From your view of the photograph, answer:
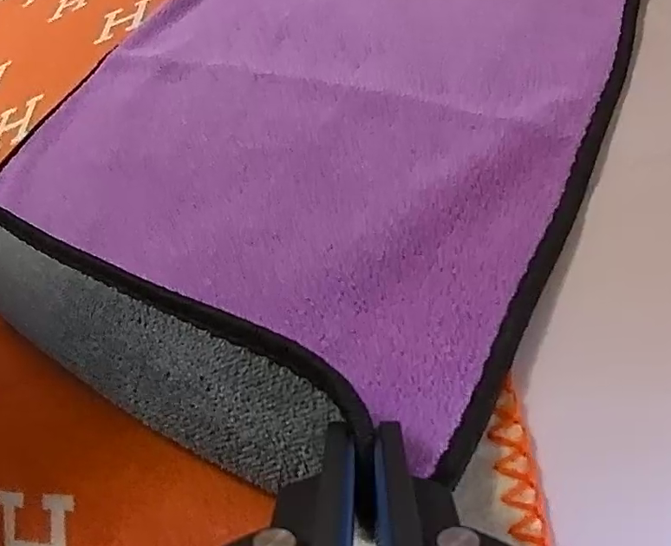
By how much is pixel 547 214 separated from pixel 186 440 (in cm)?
14.3

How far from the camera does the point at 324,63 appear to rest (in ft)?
0.795

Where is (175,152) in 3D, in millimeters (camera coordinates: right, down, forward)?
(-75, -56, 235)

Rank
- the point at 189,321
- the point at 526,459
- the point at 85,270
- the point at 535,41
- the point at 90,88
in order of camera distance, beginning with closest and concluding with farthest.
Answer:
the point at 526,459 < the point at 189,321 < the point at 85,270 < the point at 535,41 < the point at 90,88

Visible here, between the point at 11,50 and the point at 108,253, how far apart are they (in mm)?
330

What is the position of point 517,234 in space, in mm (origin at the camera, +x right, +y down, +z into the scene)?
(62, -13, 172)

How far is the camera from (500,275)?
16.6 centimetres

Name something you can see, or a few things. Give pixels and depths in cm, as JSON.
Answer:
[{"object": "towel", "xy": [342, 117], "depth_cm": 22.0}]

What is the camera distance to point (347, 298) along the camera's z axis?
17.5 centimetres

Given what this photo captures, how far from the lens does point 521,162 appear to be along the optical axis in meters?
0.188

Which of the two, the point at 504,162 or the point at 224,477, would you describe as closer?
the point at 224,477

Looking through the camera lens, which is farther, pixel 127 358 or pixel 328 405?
pixel 127 358

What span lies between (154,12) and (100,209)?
6.55 inches

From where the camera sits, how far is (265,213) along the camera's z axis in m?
0.202

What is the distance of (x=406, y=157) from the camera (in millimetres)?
201

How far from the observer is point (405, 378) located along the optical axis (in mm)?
155

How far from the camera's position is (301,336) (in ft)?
0.560

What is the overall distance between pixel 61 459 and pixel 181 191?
121mm
